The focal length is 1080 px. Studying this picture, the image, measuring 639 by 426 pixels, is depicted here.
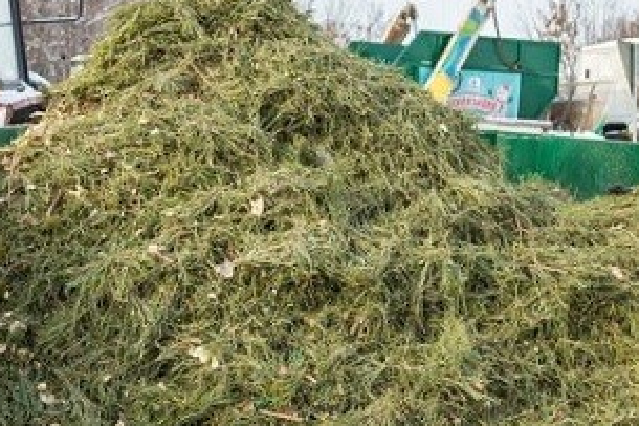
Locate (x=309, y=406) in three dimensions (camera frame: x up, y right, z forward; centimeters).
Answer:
(-48, -3, 271)

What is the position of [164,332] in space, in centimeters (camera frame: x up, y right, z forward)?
(-32, -41, 287)

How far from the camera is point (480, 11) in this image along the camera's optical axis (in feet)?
36.1

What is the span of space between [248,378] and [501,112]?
10578mm

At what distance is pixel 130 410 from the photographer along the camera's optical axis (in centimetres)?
271

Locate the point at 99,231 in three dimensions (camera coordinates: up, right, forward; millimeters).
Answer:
(-55, -646, 3138)

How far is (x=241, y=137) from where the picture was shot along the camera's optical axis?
11.2ft

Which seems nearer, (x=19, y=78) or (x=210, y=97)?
(x=210, y=97)

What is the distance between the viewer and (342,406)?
2.71m

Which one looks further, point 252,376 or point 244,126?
point 244,126

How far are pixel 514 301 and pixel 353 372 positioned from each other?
59 cm

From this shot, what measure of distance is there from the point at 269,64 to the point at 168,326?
1208 mm

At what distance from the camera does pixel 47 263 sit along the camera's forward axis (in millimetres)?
3070

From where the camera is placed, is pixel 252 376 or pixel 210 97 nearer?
pixel 252 376

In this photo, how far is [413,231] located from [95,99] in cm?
126

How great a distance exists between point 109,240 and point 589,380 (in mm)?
1393

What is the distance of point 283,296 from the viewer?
9.71 feet

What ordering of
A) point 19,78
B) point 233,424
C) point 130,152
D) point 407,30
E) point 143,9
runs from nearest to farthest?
1. point 233,424
2. point 130,152
3. point 143,9
4. point 19,78
5. point 407,30

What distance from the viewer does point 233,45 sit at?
385 cm

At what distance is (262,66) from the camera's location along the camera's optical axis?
3.74m

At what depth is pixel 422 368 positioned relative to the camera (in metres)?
2.80

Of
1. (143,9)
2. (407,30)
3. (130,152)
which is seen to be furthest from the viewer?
(407,30)

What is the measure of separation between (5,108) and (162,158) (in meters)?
1.72
